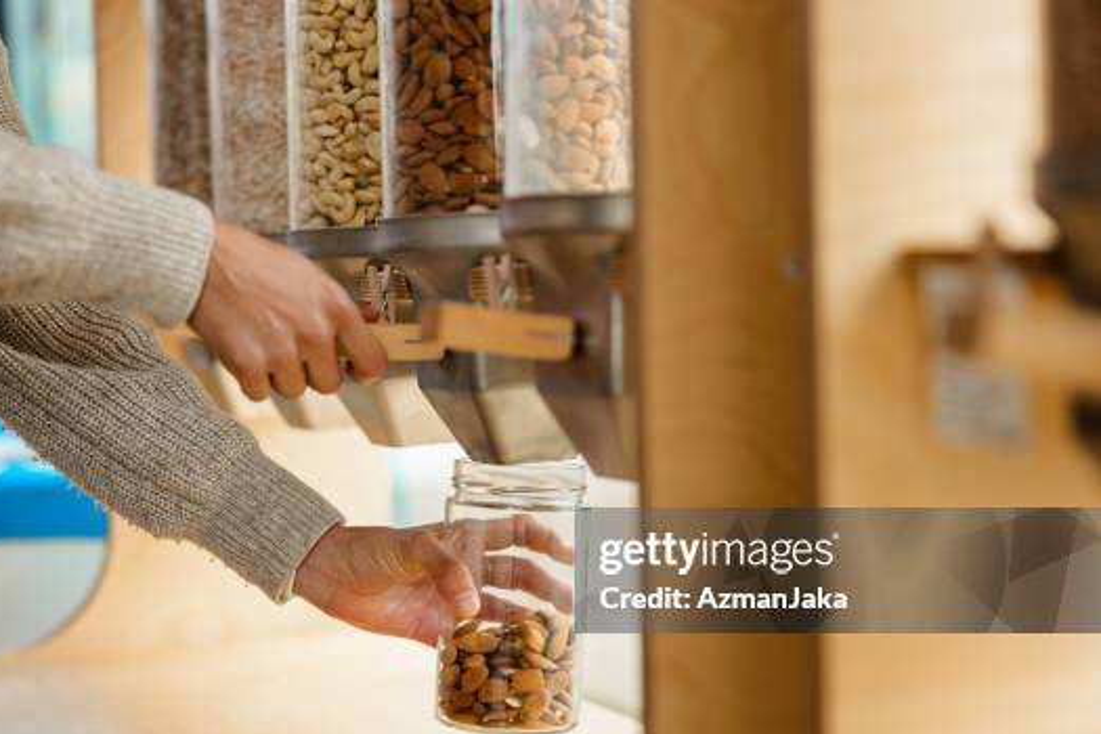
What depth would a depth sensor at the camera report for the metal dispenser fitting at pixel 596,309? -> 1.66m.
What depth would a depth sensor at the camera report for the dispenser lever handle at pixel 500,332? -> 1.67m.
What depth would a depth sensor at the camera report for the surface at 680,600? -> 1.57m.
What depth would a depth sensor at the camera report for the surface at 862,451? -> 1.46m.
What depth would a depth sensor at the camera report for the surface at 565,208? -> 1.65m.
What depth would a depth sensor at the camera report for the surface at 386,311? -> 1.97m.
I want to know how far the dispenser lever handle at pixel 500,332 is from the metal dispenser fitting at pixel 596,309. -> 0.06m.
